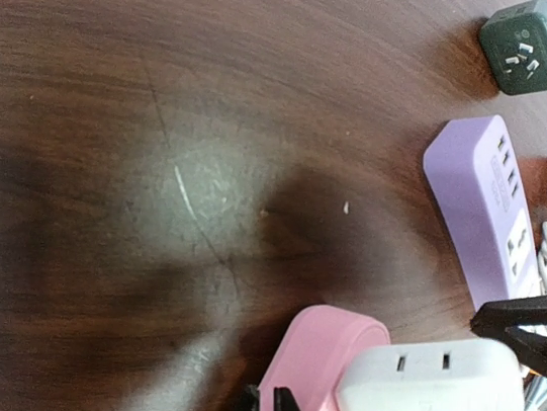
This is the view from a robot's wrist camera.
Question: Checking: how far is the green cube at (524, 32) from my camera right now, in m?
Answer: Somewhere near 0.166 metres.

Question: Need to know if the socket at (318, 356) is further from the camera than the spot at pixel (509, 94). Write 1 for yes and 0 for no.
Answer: 0

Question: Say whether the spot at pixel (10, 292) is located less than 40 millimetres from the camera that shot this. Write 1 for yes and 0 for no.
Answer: 0

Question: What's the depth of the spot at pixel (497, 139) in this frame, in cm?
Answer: Its depth is about 15.1 centimetres.

